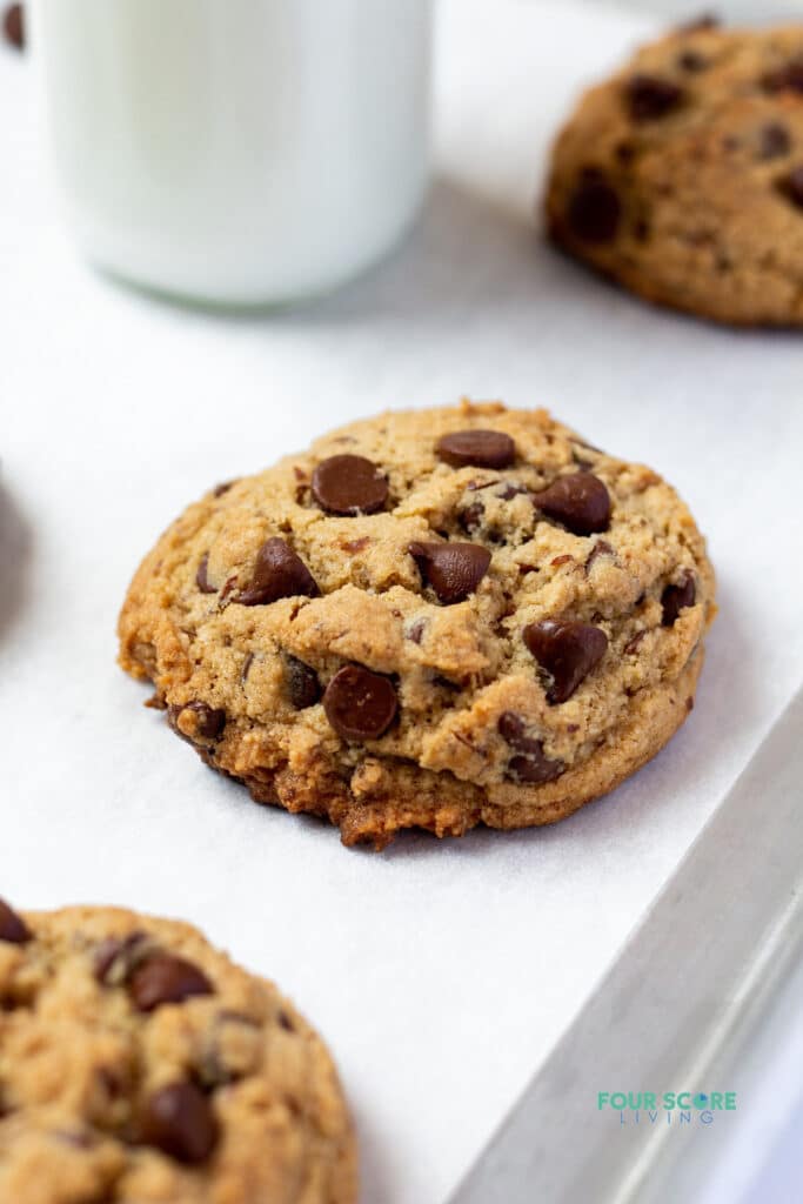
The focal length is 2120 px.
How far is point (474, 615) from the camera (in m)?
0.288
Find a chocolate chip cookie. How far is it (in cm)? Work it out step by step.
Location: (428, 623)
Opposite edges: (124, 648), (711, 600)
Size in pixels = √((711 - 124)² + (648 - 600)²) = 589 px
Actual size ≈ 8.1 cm
Distance from the camera = focal length · actual size / size in pixels = 2120 · 8.1 / 589 = 29.2 cm
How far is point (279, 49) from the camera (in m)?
0.339
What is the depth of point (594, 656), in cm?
28.8
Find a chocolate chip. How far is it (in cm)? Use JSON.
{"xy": [166, 982], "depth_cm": 24.8}
